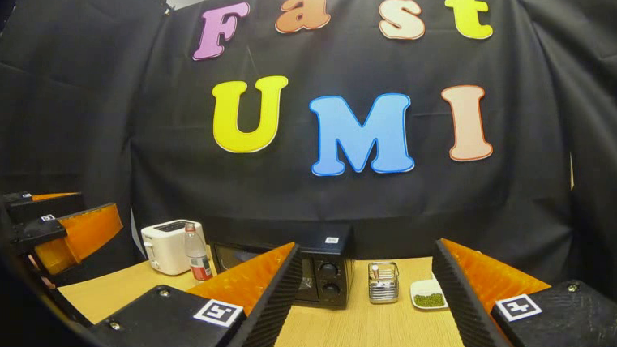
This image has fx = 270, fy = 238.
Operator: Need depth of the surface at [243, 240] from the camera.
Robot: 0.614 meters
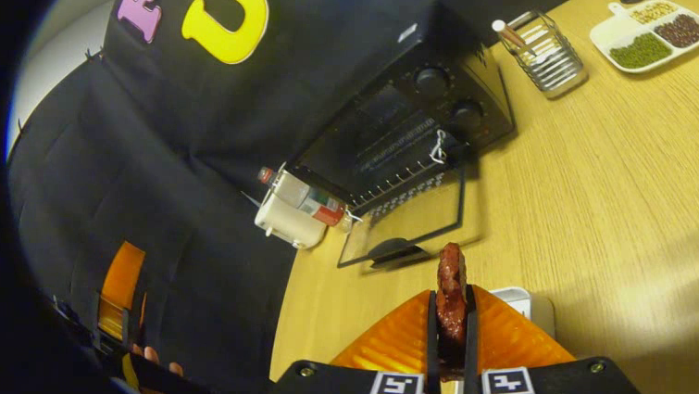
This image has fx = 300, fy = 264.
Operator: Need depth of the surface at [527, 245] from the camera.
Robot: 0.246 meters
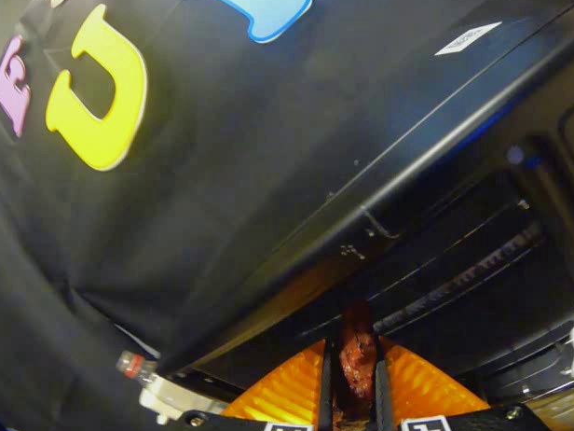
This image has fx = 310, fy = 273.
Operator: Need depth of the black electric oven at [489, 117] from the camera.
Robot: 0.057 meters
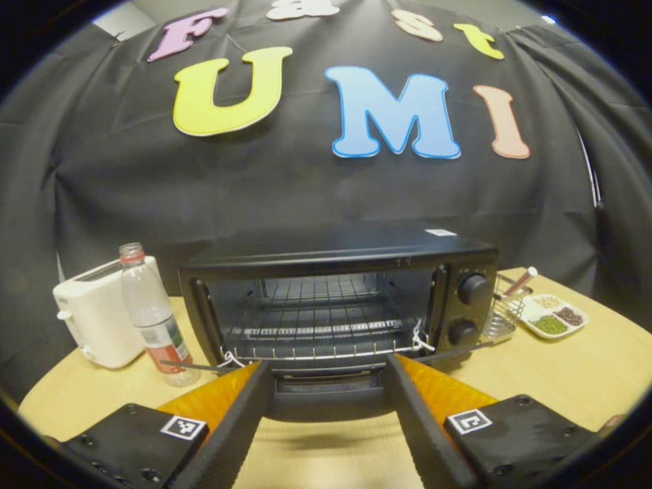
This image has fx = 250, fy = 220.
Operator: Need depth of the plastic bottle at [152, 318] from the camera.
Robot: 0.240 meters
